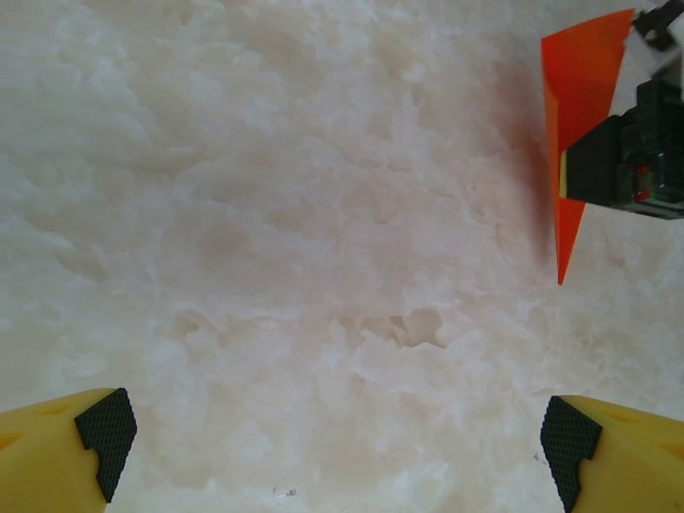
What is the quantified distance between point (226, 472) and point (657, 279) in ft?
1.320

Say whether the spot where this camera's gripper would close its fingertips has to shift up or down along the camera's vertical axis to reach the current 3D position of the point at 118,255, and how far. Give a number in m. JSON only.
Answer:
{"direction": "up", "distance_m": 0.037}

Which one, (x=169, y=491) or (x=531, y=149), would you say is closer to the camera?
(x=169, y=491)

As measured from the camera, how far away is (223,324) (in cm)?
24.3

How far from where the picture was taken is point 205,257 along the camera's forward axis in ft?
0.815

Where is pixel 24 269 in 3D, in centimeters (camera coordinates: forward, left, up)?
(21.5, 16.1, -0.5)

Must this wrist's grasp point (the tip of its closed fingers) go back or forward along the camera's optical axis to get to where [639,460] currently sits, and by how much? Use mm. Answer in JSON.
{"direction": "back", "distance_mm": 28}

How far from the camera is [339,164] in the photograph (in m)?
0.295

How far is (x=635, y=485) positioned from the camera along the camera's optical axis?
67 mm

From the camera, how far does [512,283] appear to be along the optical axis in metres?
0.323

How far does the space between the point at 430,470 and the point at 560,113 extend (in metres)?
0.273

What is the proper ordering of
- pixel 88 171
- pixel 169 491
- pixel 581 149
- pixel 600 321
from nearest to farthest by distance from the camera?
1. pixel 169 491
2. pixel 88 171
3. pixel 581 149
4. pixel 600 321

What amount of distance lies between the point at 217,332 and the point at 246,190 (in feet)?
0.296

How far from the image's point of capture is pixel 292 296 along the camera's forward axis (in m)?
0.261

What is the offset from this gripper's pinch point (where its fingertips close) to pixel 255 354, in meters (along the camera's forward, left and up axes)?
(0.151, 0.047, -0.021)

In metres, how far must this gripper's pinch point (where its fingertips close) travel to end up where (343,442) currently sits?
0.173

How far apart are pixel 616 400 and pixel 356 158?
28.0cm

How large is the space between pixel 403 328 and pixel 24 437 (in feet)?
0.769

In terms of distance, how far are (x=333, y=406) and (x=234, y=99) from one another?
208mm

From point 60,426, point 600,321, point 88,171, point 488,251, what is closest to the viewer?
point 60,426

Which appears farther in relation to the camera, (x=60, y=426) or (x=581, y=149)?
(x=581, y=149)

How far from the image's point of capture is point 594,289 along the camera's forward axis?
0.353 metres

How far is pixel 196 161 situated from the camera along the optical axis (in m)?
0.260

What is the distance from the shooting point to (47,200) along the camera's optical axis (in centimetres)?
22.6

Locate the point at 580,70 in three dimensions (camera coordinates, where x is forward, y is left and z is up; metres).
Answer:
(0.310, -0.184, 0.142)

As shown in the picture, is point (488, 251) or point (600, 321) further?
point (600, 321)

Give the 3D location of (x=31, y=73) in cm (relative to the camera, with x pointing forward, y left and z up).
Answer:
(23.9, 17.5, 10.8)
